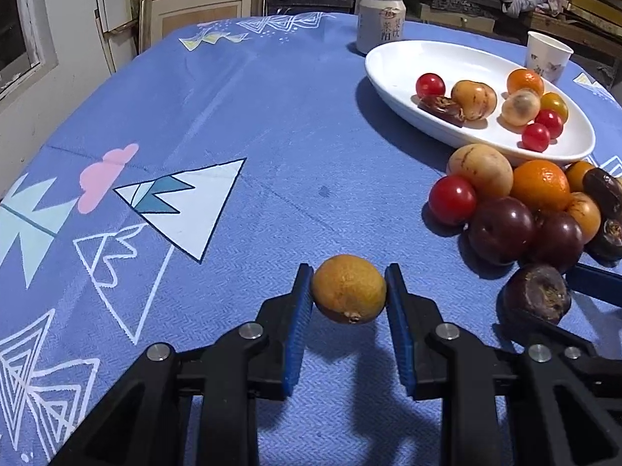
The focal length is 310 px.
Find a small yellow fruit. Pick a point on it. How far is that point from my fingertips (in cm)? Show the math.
Where the fingertips would meet: at (346, 277), depth ≈ 13.1 cm
Small yellow fruit: at (348, 287), depth ≈ 10.3 cm
Ahead = object depth − fingertip depth = 10.3 − 13.1 = -2.8 cm
Right of the fingertips ≈ 0.0 cm
Down from the fingertips ≈ -0.4 cm
Straight-line distance = √(ahead² + right² + down²) = √((-2.8)² + 0.0² + (-0.4)²) = 2.8 cm
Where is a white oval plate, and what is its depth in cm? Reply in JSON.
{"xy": [395, 65], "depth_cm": 32.3}
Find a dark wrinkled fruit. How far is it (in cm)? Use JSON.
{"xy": [537, 289], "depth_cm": 13.2}
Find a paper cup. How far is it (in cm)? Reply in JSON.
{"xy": [548, 54], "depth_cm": 31.8}
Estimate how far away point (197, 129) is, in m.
0.251
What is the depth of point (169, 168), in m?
0.212
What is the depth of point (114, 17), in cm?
91.6
